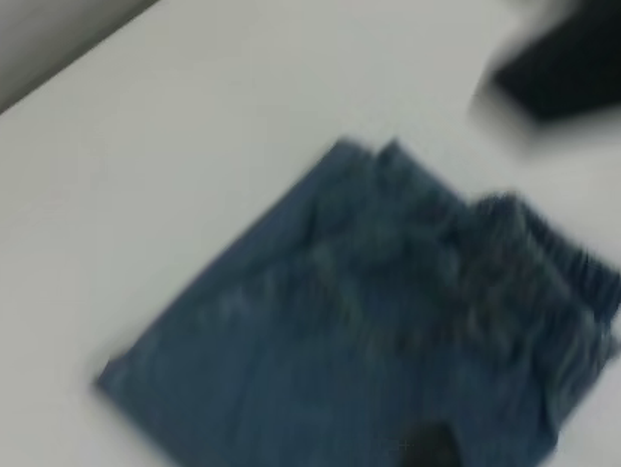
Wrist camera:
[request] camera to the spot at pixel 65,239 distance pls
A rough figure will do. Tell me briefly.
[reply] About 456 millimeters from the camera.
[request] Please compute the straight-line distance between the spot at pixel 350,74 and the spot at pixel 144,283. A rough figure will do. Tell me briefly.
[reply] Around 170 millimeters.
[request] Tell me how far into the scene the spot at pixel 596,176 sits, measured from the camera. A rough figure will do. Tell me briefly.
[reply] Around 500 millimeters.
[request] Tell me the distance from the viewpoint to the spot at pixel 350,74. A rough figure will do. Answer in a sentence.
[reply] The spot at pixel 350,74 sits about 521 millimeters away.
